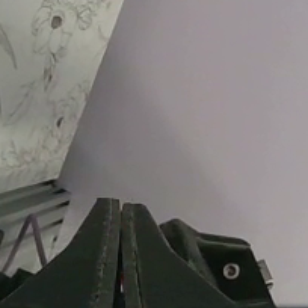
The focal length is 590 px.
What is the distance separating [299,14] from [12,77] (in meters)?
0.358

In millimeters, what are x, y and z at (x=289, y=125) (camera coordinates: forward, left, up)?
(730, -164, 34)

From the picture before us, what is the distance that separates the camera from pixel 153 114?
0.777 metres

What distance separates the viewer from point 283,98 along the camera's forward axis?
729 mm

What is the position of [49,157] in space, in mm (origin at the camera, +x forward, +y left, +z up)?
(740, 132, -5)

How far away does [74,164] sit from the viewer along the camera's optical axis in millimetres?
813

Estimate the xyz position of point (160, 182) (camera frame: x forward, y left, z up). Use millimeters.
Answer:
(783, -8, -36)

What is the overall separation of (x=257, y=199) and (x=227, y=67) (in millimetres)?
171

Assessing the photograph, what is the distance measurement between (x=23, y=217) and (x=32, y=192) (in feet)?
0.136

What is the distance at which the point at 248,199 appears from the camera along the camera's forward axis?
75.3 cm

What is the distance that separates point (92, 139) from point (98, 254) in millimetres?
704

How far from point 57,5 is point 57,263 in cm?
52.8

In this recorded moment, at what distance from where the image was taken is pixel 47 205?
758mm

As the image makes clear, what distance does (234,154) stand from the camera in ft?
2.468

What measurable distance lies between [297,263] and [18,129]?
1.244 ft

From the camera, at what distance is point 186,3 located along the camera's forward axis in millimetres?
751

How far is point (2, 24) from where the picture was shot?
1.670 ft

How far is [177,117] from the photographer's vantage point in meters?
0.768
